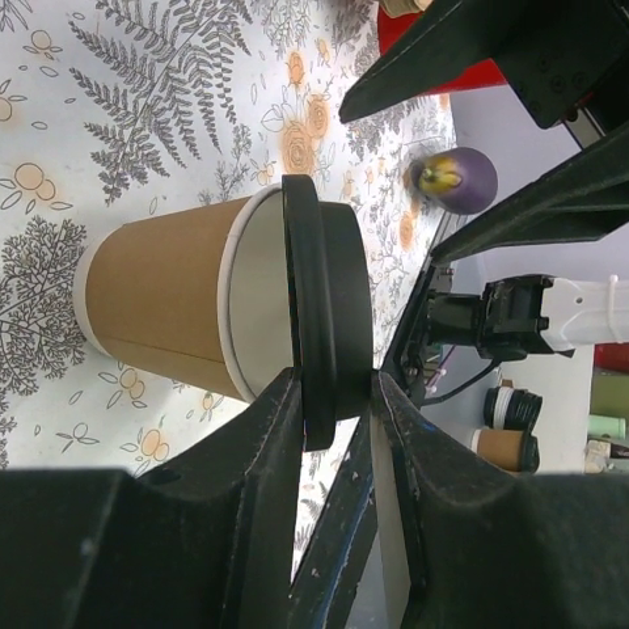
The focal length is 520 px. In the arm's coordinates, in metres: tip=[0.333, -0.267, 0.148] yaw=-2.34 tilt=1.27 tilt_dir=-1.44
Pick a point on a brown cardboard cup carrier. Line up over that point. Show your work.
Brown cardboard cup carrier: pixel (181, 294)
Spot straight below the gripper: (218, 371)
Gap right in the picture ≈ -0.006 m
Gap up in the picture ≈ 0.025 m
Picture right, in the arm's axes = (cos(yaw), sin(yaw)) = (cos(-2.34), sin(-2.34)) = (-0.696, -0.718)
Picture up, in the arm's axes = (-sin(yaw), cos(yaw)) = (0.718, -0.696)
Move = gap right × picture right + gap up × picture up = -0.006 × (-0.696, -0.718) + 0.025 × (0.718, -0.696) = (0.022, -0.013) m
New position = tip + move = (0.333, -0.267) + (0.022, -0.013) = (0.355, -0.280) m
Length of the move = √(0.022² + (-0.013)²) = 0.026 m
Lined up before the move (within 0.02 m)? 0.026 ≥ 0.02, so no
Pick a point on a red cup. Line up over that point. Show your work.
Red cup: pixel (480, 77)
Spot straight below the gripper: (218, 371)
Gap right in the picture ≈ 0.337 m
Gap up in the picture ≈ 0.226 m
Picture right, in the arm's axes = (cos(yaw), sin(yaw)) = (cos(-2.34), sin(-2.34)) = (-0.696, -0.718)
Picture up, in the arm's axes = (-sin(yaw), cos(yaw)) = (0.718, -0.696)
Move = gap right × picture right + gap up × picture up = 0.337 × (-0.696, -0.718) + 0.226 × (0.718, -0.696) = (-0.072, -0.399) m
New position = tip + move = (0.333, -0.267) + (-0.072, -0.399) = (0.261, -0.666) m
Length of the move = √((-0.072)² + (-0.399)²) = 0.405 m
Lined up before the move (within 0.02 m)? 0.405 ≥ 0.02, so no
